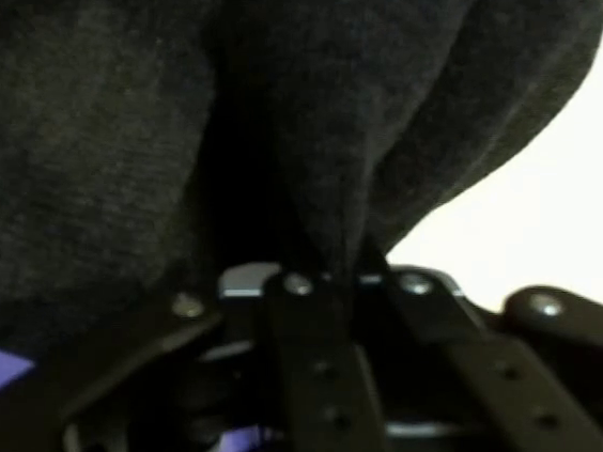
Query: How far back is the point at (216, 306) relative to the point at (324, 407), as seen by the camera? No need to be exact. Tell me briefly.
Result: The depth of the point at (216, 306) exceeds that of the point at (324, 407) by 1 in.
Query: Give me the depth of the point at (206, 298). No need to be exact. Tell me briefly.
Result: The z-distance from the camera to the point at (206, 298) is 5 in.
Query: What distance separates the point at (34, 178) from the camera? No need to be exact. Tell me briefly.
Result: The z-distance from the camera to the point at (34, 178) is 5 in.
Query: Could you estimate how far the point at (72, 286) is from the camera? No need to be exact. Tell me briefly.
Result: In camera coordinates, the point at (72, 286) has a depth of 5 in.
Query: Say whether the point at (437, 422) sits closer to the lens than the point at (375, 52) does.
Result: Yes
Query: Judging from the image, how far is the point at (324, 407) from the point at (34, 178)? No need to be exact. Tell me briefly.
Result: Taking depth into account, the point at (324, 407) and the point at (34, 178) are 3 in apart.
